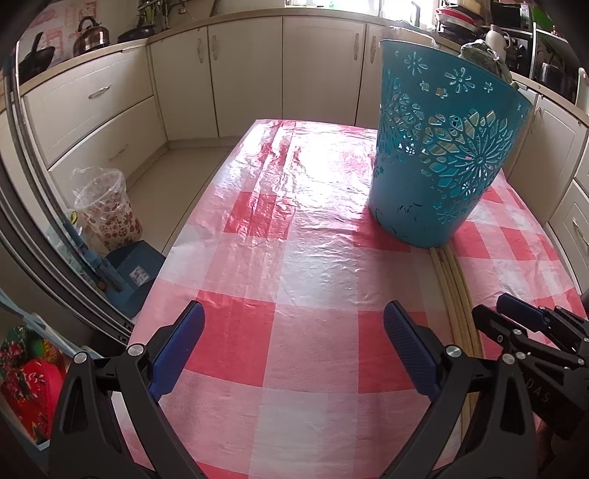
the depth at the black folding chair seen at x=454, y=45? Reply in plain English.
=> The camera can't see the black folding chair from here.
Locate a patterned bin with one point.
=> x=107, y=210
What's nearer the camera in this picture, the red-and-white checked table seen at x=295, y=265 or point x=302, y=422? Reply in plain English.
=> Point x=302, y=422 is the nearer one.
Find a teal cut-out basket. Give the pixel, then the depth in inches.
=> x=438, y=155, 4.6 in
